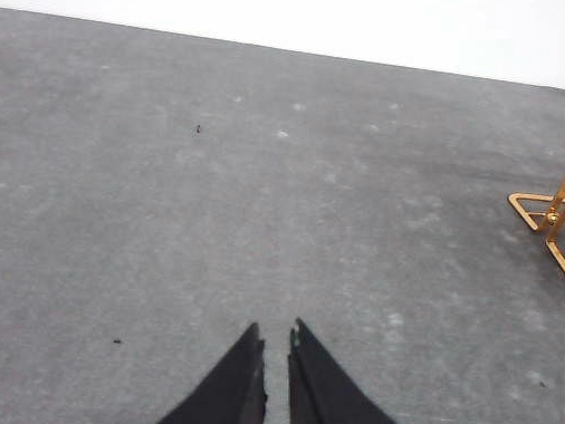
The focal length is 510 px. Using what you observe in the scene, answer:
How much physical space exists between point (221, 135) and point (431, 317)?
0.247 meters

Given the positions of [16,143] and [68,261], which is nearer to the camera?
[68,261]

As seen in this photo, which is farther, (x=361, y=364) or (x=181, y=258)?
(x=181, y=258)

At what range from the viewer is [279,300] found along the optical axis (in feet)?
0.953

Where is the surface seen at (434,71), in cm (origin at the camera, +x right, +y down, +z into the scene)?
(21.3, -19.6, 71.5)

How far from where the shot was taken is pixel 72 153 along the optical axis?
0.389 metres

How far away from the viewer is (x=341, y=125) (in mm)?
513

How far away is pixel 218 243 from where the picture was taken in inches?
12.79

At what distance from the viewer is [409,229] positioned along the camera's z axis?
373 mm

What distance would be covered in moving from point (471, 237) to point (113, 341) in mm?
261

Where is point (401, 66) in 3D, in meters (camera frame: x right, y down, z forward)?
(0.166, -0.203, 0.713)

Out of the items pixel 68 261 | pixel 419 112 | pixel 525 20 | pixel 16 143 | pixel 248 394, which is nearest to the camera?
pixel 248 394

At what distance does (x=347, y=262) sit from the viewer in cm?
33.0

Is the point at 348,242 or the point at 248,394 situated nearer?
the point at 248,394

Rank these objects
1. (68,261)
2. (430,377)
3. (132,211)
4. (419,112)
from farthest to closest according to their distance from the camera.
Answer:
(419,112) → (132,211) → (68,261) → (430,377)

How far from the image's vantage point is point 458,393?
25.6 centimetres

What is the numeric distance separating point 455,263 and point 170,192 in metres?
0.205

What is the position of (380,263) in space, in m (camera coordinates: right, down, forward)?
(0.064, 0.034, 0.334)

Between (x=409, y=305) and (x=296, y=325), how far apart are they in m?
0.074

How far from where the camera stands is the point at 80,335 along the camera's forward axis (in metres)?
0.249

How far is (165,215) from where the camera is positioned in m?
0.341

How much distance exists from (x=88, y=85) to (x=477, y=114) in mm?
428

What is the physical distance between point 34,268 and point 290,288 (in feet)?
0.476
